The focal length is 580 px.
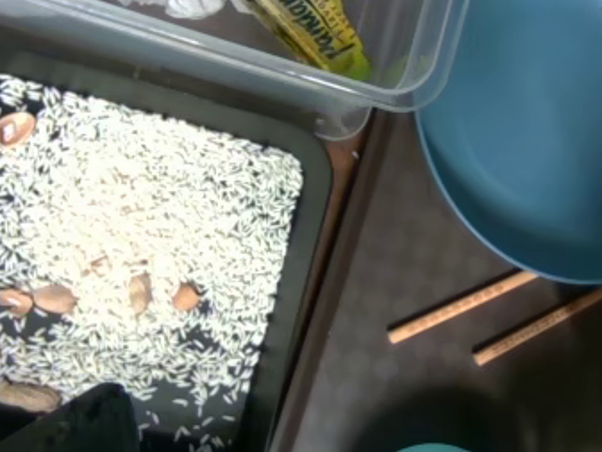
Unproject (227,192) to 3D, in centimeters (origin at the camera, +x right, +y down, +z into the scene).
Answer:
(-3.7, -1.8, 31.0)

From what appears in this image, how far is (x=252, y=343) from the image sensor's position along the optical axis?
31.4 cm

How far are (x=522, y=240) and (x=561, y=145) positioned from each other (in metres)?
0.067

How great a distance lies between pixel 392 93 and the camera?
0.215 metres

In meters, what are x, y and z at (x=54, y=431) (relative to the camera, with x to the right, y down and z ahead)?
(-0.033, 0.027, 0.083)

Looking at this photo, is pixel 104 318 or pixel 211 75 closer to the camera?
pixel 211 75

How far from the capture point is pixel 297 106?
303mm

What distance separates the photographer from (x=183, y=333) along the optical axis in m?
0.309

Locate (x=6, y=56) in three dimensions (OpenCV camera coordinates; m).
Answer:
(-0.139, -0.081, 0.292)

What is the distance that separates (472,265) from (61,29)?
24.4 cm

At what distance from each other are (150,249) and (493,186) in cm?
19.2

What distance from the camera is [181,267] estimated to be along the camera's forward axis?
30.8 centimetres

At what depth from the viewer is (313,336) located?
0.319m

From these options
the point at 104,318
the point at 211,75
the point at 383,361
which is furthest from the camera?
the point at 383,361

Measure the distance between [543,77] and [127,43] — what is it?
0.232 m

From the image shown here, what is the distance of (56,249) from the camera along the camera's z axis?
30.0 centimetres

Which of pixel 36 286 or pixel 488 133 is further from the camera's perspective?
pixel 488 133

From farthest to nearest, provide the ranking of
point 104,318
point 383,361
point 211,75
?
1. point 383,361
2. point 104,318
3. point 211,75

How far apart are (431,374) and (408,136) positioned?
137mm

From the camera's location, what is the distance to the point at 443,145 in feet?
1.053

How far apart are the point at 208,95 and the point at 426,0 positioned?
123 millimetres

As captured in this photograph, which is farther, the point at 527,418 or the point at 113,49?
the point at 527,418

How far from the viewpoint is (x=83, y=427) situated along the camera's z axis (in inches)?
3.51
